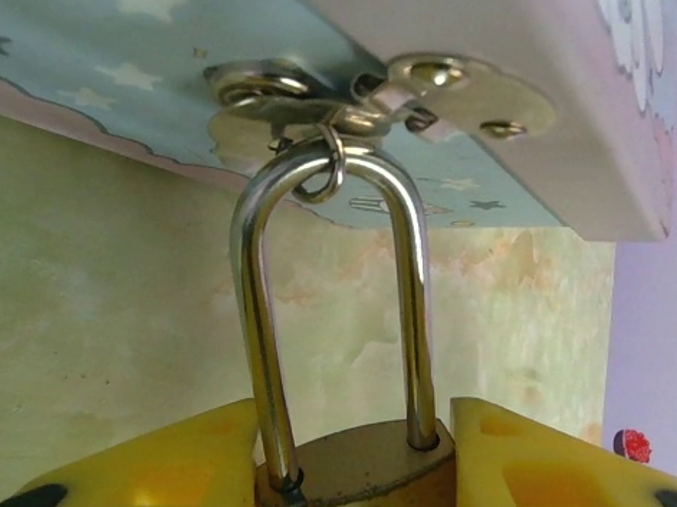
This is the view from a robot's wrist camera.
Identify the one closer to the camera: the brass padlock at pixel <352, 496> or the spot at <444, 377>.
brass padlock at pixel <352, 496>

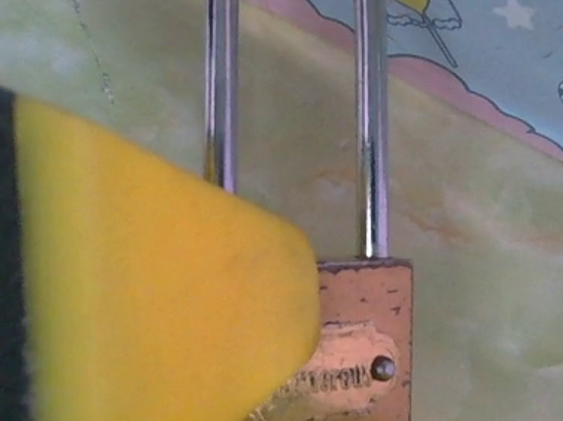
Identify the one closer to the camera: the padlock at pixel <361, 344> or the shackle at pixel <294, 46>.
padlock

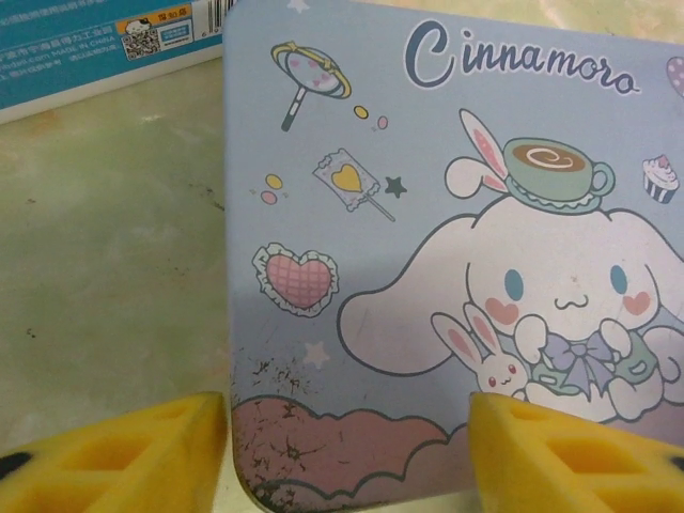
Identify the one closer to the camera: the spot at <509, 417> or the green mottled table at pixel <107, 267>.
spot at <509, 417>

